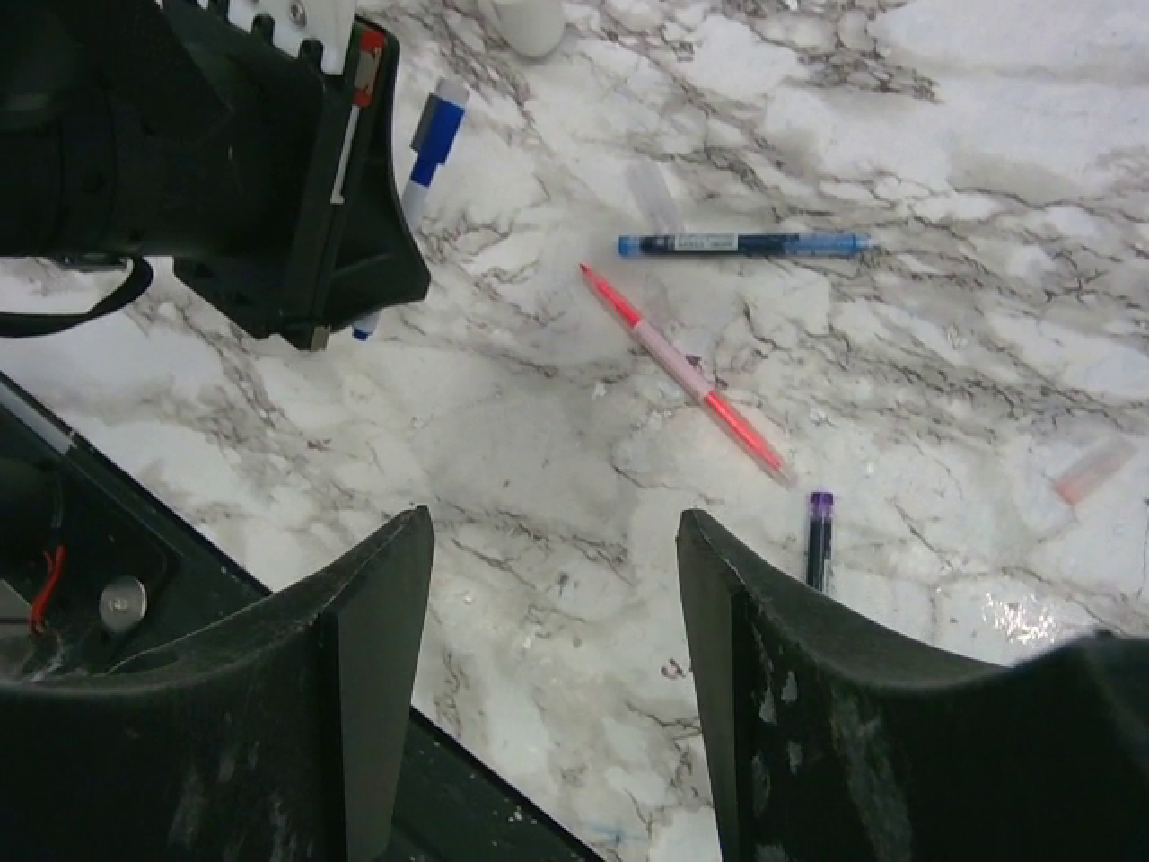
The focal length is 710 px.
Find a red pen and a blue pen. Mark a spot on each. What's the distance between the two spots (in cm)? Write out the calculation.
Red pen: at (643, 333), depth ≈ 33.1 cm
Blue pen: at (679, 243), depth ≈ 33.7 cm
Offset across the image ≈ 4.8 cm
Depth offset = 33.7 − 33.1 = 0.6 cm
Straight-line distance = √(offset across the image² + depth offset²) = √(4.8² + 0.6²) = 4.8 cm
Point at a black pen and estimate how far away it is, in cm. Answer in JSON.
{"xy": [819, 501], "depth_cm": 30.1}
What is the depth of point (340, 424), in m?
0.371
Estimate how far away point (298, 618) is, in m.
0.088
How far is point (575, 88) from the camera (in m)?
0.377
